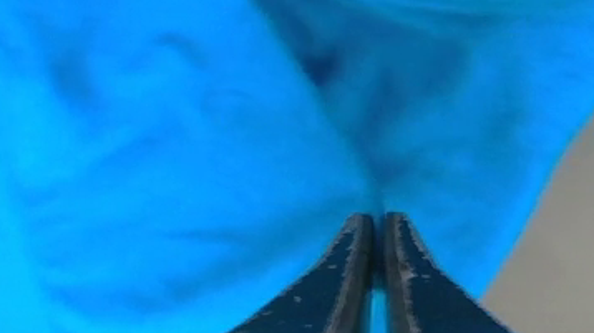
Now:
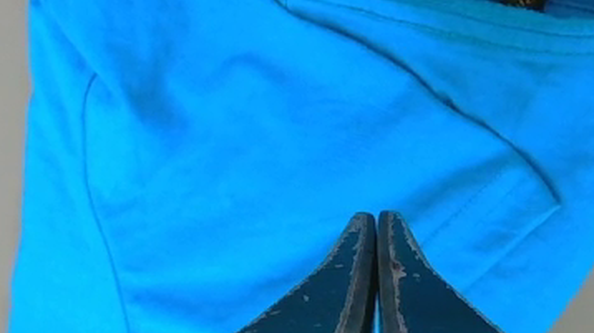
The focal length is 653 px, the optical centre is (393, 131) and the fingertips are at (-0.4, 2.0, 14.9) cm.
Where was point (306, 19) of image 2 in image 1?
out of view
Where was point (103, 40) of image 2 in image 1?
[18, 9]
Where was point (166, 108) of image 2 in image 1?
[86, 82]
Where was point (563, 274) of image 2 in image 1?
[501, 231]
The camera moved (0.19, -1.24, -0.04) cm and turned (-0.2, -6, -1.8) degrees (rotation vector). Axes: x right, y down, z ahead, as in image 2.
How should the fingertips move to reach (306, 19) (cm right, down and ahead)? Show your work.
Same point in image 1: out of view, so can't triangulate
Depth by eye ≈ 19.6 cm
Right of the camera = (x − centre x) × depth ÷ focal length = (306 − 393) × 19.6 ÷ 653 = -2.6 cm
Down from the camera = (y − centre y) × depth ÷ focal length = (19 − 131) × 19.6 ÷ 653 = -3.4 cm
From the fingertips = (right, down, depth) − fingertips = (-2.6, -3.4, 19.6) − (-0.4, 2.0, 14.9) = (-2.2, -5.4, 4.7) cm
Would closing now pinch that exact spot? no
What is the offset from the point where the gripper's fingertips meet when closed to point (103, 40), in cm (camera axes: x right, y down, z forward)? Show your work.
Same point in image 1: (18, 9)
Lens distortion: small
Without the rotation = (18, 9) rotated by (0.2, 6, 1.8) degrees = (108, 3)
Disparity in y = 3 − 40 = -37 px
Pixels from centre = 3 − 131 = -128 px
Depth = (focal length × move down − pixels from centre × move ahead) ÷ disparity = (653 × (-1.24) − (-128) × (-0.04)) ÷ (-37) = (-809.72 − 5.12) ÷ (-37) = -814.84 ÷ (-37) = 22.0 cm
Right of the camera = (x − centre x) × depth ÷ focal length = (103 − 393) × 22.0 ÷ 653 = -9.8 cm
Down from the camera = (y − centre y) × depth ÷ focal length = (40 − 131) × 22.0 ÷ 653 = -3.1 cm
From the fingertips = (right, down, depth) − fingertips = (-9.8, -3.1, 22.0) − (-0.4, 2.0, 14.9) = (-9.4, -5.1, 7.1) cm
Would closing now pinch that exact spot? no
